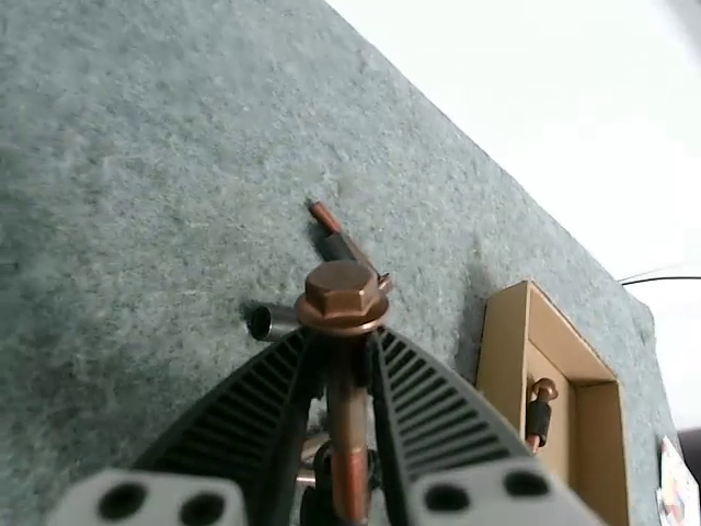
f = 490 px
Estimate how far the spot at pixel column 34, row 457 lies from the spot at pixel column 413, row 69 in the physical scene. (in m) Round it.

0.42 meters

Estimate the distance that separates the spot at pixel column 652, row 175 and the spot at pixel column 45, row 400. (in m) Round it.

0.59 meters

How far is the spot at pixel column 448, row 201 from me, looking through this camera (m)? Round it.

0.44 meters

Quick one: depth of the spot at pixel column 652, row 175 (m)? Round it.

0.54 meters

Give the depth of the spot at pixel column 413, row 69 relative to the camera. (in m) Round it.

0.47 meters

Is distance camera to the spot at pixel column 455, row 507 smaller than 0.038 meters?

No

